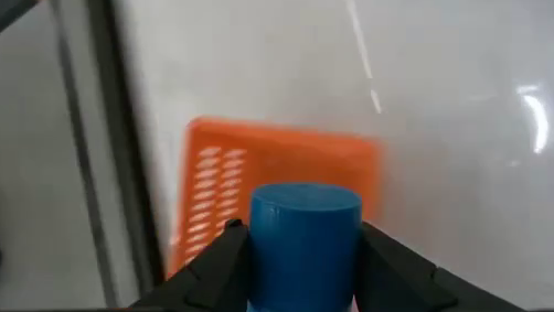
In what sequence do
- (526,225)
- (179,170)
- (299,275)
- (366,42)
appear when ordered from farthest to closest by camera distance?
(179,170) > (366,42) > (526,225) > (299,275)

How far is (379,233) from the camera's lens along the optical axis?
0.096 meters

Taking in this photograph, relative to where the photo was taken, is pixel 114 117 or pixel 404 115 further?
pixel 114 117

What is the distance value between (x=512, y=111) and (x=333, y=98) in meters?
0.098

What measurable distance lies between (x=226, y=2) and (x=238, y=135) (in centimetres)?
11.5

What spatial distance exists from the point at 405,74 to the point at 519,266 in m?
0.122

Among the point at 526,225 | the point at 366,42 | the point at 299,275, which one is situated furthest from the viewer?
the point at 366,42

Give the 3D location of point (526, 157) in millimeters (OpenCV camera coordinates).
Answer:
(131, 1, 190)

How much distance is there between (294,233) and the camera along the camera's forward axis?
0.271ft

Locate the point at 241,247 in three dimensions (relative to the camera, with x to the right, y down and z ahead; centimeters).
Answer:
(-0.9, 2.2, 8.4)

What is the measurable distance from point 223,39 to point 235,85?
36 mm

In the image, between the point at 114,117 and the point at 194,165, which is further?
the point at 114,117

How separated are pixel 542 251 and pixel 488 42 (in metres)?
0.115

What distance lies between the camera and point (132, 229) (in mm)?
291

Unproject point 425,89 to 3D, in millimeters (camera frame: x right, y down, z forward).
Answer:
(86, -38, 210)

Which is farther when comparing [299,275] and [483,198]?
[483,198]

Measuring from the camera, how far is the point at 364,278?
88 millimetres

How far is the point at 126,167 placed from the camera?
0.955 ft

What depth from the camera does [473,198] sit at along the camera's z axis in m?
0.199

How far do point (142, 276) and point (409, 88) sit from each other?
0.805 ft

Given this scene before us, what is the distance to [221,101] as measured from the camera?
26.7 cm

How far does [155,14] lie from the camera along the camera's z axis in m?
0.293

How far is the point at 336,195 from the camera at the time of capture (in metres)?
0.096
